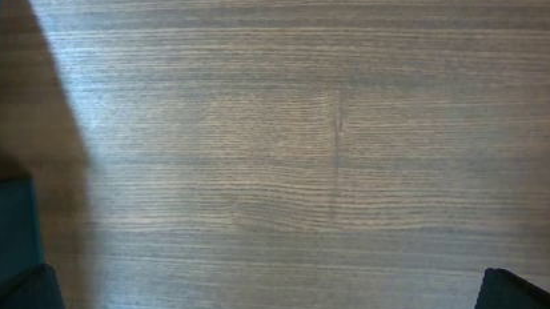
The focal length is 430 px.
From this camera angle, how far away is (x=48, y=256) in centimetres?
33.8

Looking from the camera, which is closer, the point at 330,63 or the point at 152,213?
the point at 330,63

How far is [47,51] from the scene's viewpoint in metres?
0.318

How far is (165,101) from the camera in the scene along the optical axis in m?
0.317

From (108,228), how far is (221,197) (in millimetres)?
91

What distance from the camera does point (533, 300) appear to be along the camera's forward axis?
7.8 cm

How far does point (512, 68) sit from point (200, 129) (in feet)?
0.736

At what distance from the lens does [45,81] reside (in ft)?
1.052

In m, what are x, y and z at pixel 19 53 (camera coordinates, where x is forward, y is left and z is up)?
(0.320, 0.194, 0.076)

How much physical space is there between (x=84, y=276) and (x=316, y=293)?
7.03 inches

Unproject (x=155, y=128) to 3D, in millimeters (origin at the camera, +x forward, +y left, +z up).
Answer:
(320, 89, 20)

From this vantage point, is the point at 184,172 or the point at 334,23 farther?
the point at 184,172

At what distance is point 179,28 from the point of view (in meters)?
0.309

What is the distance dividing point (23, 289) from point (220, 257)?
0.826 ft

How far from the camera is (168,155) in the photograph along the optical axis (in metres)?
0.321

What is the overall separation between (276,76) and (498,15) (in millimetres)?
160

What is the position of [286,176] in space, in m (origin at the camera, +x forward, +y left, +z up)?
(0.317, -0.009, -0.016)

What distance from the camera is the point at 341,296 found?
32.5cm

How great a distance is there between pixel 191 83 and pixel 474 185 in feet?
0.710

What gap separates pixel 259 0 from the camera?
30.3cm
